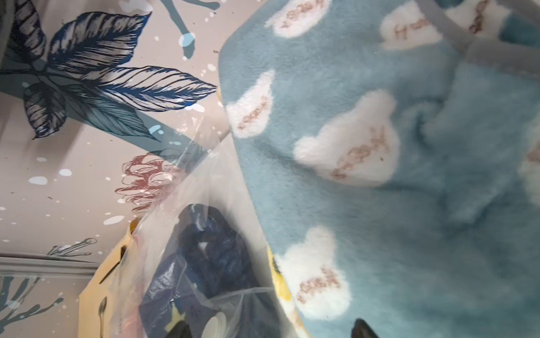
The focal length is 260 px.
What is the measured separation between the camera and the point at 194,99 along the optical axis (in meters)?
0.524

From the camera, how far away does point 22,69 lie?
41.1 centimetres

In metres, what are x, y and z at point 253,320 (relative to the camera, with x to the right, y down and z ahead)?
(-0.022, 0.182, 0.318)

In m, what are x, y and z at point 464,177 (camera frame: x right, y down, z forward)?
(0.095, 0.004, 0.127)

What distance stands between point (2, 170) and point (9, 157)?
0.043 m

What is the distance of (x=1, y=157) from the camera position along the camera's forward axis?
50.5cm

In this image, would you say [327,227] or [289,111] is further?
[289,111]

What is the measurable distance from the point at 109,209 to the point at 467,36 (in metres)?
0.793

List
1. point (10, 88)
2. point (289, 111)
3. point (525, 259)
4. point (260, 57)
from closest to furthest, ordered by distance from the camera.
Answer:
1. point (525, 259)
2. point (289, 111)
3. point (260, 57)
4. point (10, 88)

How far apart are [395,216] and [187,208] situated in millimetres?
403

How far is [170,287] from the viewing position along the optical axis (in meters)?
0.415

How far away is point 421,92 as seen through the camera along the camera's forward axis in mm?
152

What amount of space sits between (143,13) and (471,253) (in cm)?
47.8

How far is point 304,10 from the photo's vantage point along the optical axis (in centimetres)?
23.3

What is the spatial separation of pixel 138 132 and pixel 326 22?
46.5 cm

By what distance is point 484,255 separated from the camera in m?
0.118

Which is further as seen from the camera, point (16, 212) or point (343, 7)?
point (16, 212)

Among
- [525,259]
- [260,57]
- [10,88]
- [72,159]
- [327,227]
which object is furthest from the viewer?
[72,159]

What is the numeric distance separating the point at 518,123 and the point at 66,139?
658 millimetres

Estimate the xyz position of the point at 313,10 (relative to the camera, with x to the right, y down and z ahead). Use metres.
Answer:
(0.037, -0.126, 0.230)

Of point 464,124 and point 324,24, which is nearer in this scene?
point 464,124

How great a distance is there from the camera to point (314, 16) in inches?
8.93

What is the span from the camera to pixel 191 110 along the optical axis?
0.539m
